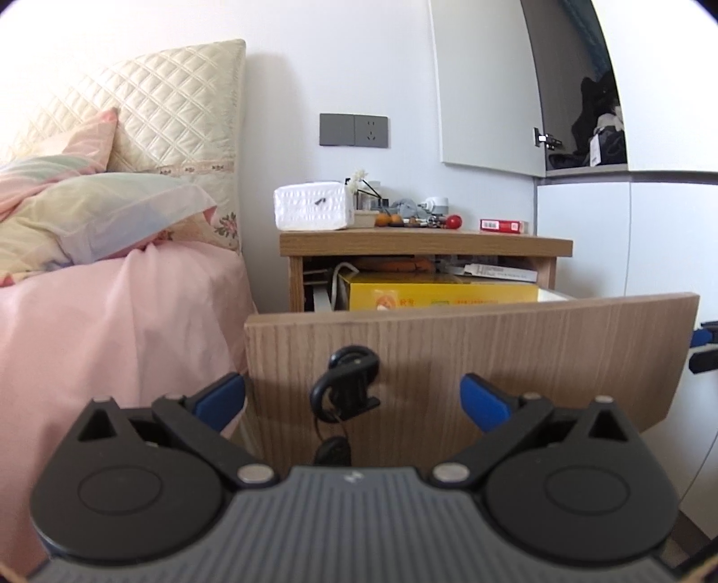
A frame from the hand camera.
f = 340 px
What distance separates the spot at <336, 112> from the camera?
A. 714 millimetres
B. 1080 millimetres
A.

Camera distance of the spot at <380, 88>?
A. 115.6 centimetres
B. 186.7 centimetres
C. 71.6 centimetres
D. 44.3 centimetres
C.

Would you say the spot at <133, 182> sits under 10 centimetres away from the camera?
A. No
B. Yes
A.

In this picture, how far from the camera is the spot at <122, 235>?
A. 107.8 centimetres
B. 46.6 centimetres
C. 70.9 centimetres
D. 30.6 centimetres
D.

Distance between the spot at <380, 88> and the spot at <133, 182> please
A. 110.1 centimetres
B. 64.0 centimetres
B.

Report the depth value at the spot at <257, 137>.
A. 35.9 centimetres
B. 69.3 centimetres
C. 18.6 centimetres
B.

